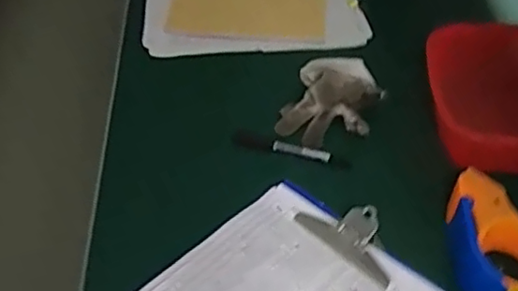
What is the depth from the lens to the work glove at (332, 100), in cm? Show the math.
Edges: (274, 128), (370, 128)
True span across the view ~ 11.4 cm
Span in pixels = 370 - 274 = 96 px
Focal length ~ 620 px
Distance = focal length * true span / span in pixels = 620 * 11.4 / 96 = 73.6 cm
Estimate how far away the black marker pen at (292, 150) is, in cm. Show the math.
Edges: (232, 135), (350, 166)
True span across the view ~ 13.9 cm
Span in pixels = sqrt((350 - 232)**2 + (166 - 135)**2) = 122 px
Distance = focal length * true span / span in pixels = 620 * 13.9 / 122 = 70.6 cm
